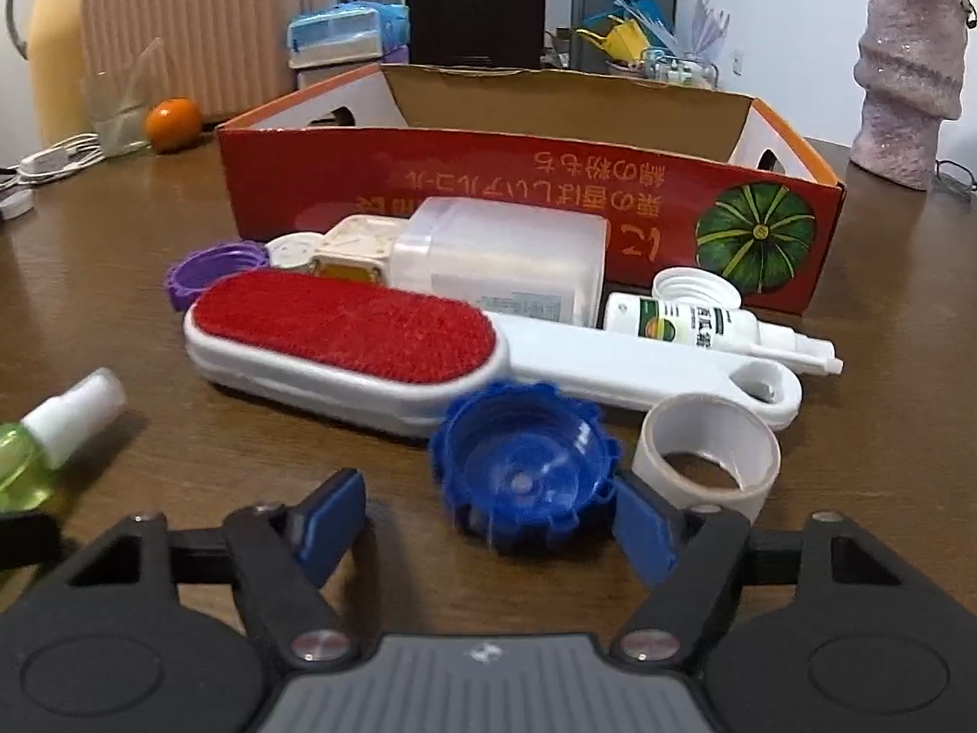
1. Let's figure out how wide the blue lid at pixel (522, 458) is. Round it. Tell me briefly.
Looks like 0.05 m.
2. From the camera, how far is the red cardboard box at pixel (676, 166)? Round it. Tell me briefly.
Roughly 0.23 m.
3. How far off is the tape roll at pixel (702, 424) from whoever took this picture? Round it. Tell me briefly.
Roughly 0.17 m.
